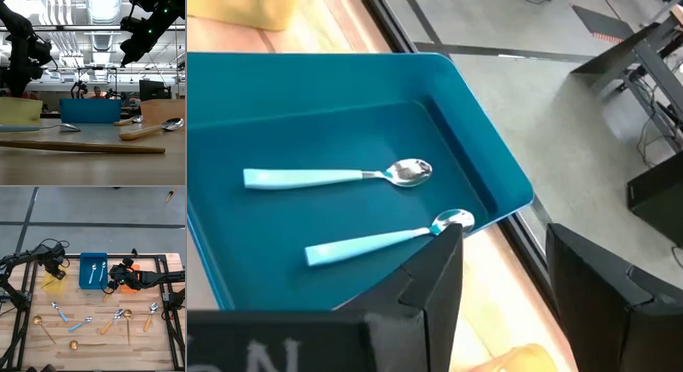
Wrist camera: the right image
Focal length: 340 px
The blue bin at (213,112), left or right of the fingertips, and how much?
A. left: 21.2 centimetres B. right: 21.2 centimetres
A

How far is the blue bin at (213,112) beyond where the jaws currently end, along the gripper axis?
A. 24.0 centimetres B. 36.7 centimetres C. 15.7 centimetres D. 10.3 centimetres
C

